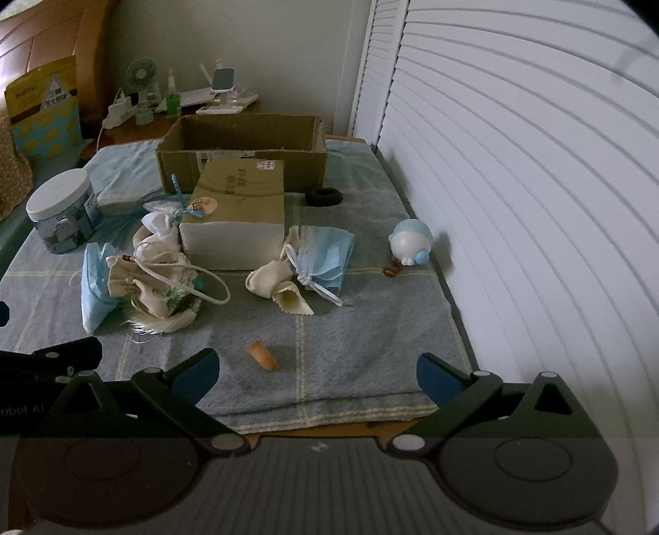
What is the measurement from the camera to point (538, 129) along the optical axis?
0.567 ft

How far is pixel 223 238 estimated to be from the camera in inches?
10.38

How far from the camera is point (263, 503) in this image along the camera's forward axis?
0.126 ft

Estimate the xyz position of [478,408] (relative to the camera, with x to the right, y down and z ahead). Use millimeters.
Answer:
(41, 33, 67)

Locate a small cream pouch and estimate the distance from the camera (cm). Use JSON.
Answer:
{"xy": [275, 284], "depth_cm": 26.1}

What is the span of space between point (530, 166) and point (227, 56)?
1020 millimetres

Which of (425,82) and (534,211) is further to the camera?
(425,82)

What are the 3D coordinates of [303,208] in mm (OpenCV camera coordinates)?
(-21, -89, 371)

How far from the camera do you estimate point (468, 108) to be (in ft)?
0.866

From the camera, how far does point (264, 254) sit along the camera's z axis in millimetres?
283

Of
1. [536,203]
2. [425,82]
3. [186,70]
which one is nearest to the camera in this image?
[536,203]

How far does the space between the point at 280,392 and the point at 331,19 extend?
1.070 m

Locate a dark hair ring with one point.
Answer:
(324, 196)

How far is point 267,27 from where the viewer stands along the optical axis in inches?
29.05

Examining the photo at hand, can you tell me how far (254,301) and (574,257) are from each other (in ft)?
0.851

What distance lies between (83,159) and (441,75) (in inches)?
33.96

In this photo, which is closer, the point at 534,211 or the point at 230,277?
the point at 534,211

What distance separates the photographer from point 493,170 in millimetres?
240

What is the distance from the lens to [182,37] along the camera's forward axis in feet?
2.326
